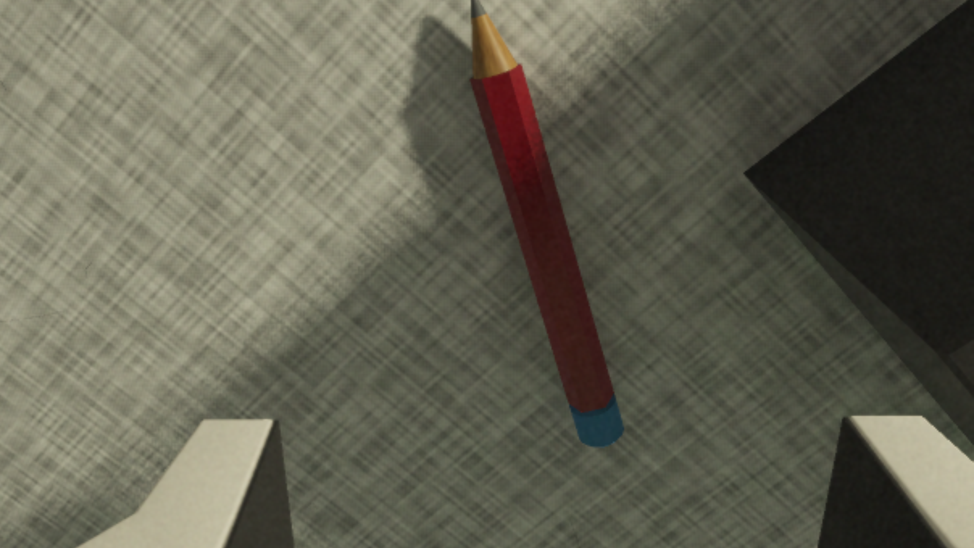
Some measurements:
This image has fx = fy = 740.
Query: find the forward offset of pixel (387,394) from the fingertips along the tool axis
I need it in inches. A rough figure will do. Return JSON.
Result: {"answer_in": 3}
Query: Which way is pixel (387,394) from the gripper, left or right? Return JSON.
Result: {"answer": "left"}
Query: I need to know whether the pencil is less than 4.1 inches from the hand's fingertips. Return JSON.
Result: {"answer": true}
